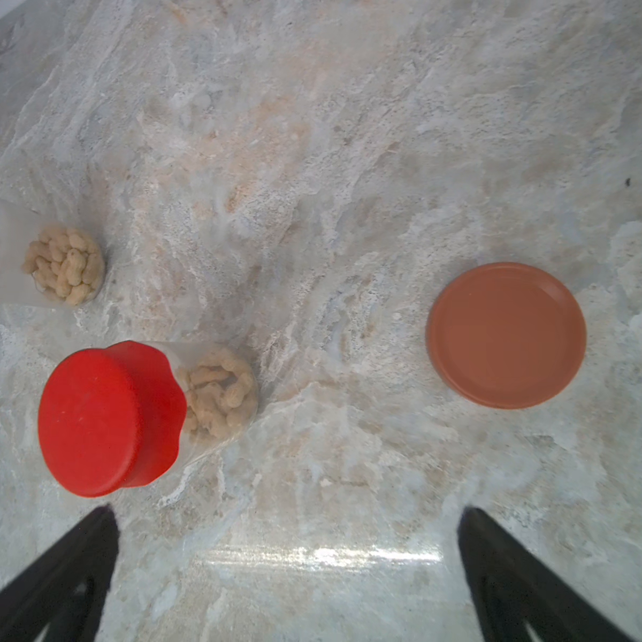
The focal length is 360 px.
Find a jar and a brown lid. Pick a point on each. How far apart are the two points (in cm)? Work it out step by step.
Jar: pixel (142, 406), depth ~ 16.1 cm
Brown lid: pixel (505, 330), depth ~ 21.2 cm
Offset in the image plane ~ 19.6 cm
Depth offset = 21.2 - 16.1 = 5.1 cm
Total distance = sqrt(offset in the image plane**2 + depth offset**2) = sqrt(19.6**2 + 5.1**2) = 20.3 cm
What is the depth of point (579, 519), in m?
0.209
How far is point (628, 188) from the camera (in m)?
0.212
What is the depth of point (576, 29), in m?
0.226
